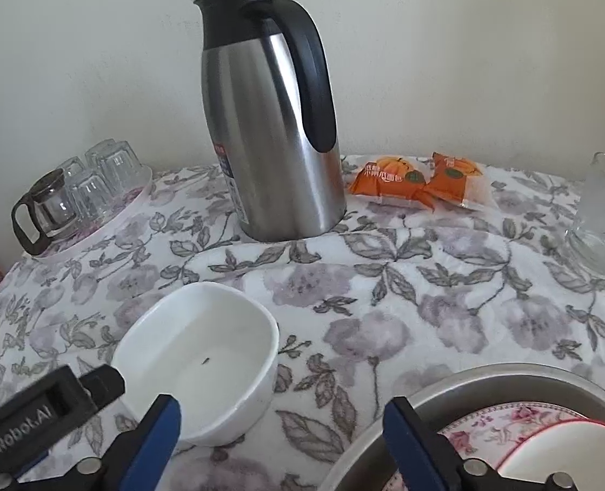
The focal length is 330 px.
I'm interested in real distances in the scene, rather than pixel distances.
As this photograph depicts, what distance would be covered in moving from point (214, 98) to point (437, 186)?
0.246 metres

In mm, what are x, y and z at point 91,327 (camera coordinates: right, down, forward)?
(-223, 78, 293)

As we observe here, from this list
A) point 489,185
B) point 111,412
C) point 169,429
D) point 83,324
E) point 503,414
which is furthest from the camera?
point 489,185

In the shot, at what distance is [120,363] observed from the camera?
0.633 feet

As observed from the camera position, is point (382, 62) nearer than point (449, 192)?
No

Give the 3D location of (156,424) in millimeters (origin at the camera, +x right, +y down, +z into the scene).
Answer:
(-44, 52, 82)

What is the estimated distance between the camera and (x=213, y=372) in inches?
9.62

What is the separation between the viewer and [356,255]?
0.318 m

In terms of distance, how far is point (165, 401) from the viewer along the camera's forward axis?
94 millimetres

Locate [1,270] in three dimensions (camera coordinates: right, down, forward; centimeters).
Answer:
(-133.6, 3.1, 103.3)

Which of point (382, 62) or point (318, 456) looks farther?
point (382, 62)

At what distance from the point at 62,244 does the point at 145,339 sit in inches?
14.26

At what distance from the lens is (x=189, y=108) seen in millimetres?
518

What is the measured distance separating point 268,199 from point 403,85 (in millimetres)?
285

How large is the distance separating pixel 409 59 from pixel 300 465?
1.626 ft

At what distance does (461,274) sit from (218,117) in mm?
267

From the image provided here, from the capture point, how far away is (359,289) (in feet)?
0.944

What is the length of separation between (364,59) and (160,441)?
1.621 feet

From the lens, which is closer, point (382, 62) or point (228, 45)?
point (228, 45)

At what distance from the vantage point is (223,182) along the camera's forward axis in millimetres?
496

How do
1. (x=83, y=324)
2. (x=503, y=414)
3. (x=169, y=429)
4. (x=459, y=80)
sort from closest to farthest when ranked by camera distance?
(x=169, y=429) < (x=503, y=414) < (x=83, y=324) < (x=459, y=80)

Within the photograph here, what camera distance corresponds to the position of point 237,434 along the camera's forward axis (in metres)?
0.193

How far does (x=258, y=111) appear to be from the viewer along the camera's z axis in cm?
27.6
